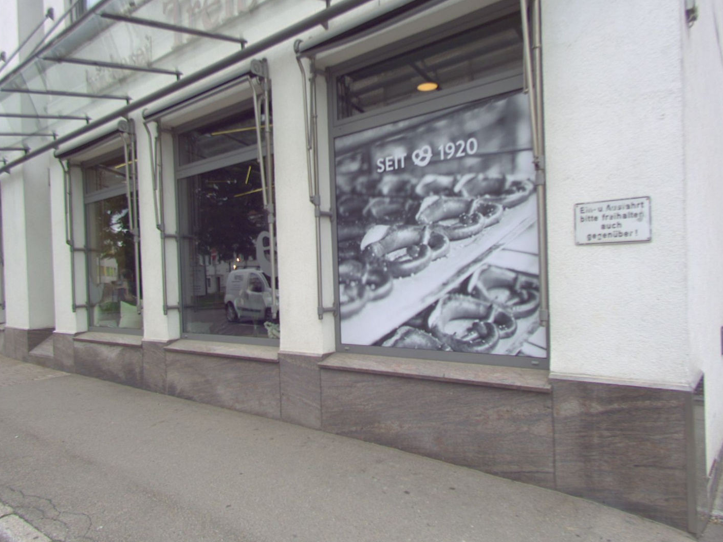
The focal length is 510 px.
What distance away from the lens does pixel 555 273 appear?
3196 millimetres

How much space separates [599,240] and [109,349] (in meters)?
5.75

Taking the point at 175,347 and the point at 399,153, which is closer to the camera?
the point at 399,153

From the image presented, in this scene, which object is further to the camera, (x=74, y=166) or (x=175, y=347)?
(x=74, y=166)

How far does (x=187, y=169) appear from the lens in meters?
5.69

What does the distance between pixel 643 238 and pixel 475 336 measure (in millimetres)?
1221

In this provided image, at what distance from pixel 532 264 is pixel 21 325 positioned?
27.5 ft

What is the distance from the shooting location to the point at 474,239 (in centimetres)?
365

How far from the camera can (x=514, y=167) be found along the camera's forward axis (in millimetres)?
3465

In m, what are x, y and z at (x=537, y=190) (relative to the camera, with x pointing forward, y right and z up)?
(3.38, 1.13, 0.50)

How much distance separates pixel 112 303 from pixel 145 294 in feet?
3.92

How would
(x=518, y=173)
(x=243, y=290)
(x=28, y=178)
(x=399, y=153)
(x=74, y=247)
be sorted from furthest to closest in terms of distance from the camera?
(x=28, y=178)
(x=74, y=247)
(x=243, y=290)
(x=399, y=153)
(x=518, y=173)

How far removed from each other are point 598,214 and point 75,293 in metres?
6.90

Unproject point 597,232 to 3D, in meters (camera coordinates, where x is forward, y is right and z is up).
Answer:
(3.02, 1.35, 0.21)

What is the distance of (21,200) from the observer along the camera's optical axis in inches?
322

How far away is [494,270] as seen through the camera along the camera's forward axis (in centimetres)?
357

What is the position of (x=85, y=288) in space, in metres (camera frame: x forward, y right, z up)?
(7.26, -4.03, -0.26)

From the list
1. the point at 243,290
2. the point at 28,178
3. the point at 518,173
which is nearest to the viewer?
the point at 518,173

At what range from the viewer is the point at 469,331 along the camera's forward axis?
3663mm

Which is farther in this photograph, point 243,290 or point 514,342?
point 243,290

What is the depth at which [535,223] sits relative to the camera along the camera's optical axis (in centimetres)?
341

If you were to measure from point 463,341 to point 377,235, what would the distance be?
1.06 metres

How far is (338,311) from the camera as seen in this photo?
14.3 feet
